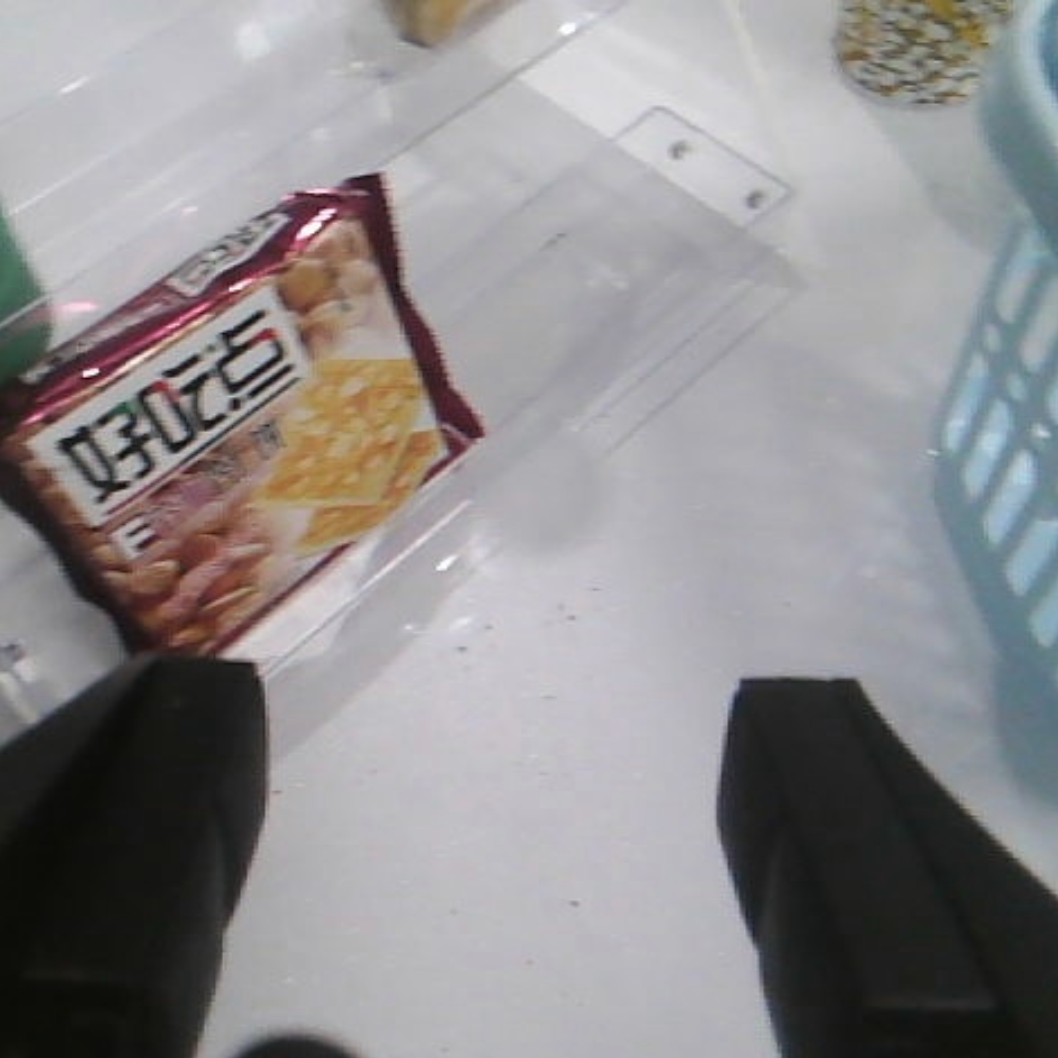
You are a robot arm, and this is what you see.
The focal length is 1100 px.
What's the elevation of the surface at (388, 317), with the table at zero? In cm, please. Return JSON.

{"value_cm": 8.9}

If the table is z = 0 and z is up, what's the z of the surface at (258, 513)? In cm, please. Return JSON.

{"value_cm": 6.0}

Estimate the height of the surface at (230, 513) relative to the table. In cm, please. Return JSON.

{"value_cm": 6.7}

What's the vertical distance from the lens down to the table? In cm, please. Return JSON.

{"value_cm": 36.6}

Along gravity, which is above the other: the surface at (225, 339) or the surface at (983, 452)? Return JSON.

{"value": "surface at (225, 339)"}

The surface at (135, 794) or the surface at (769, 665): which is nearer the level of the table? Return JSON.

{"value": "surface at (769, 665)"}

